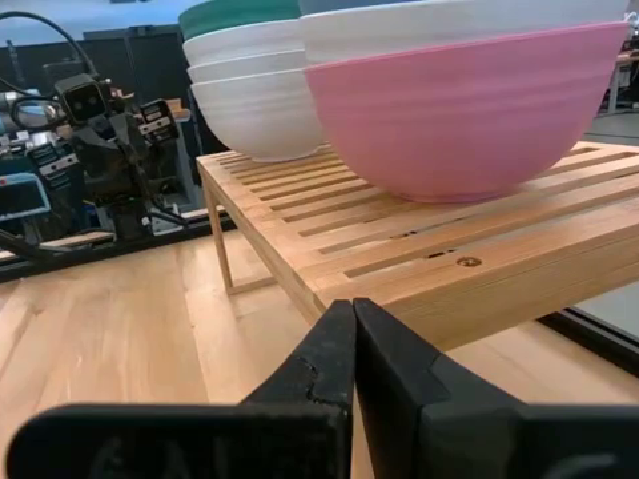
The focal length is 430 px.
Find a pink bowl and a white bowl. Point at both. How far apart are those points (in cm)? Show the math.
Pink bowl: pixel (451, 119), depth: about 17.6 cm
White bowl: pixel (256, 107), depth: about 33.6 cm
Difference across the image: about 11.3 cm
Depth difference = 33.6 - 17.6 = 16.0 cm
Distance = sqrt(difference across the image^2 + depth difference^2) = sqrt(11.3^2 + 16.0^2) = 19.6 cm
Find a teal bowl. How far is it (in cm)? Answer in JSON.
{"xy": [212, 21], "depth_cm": 33.2}
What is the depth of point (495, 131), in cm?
17.3
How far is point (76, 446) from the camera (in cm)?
3.5
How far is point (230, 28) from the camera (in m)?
0.318
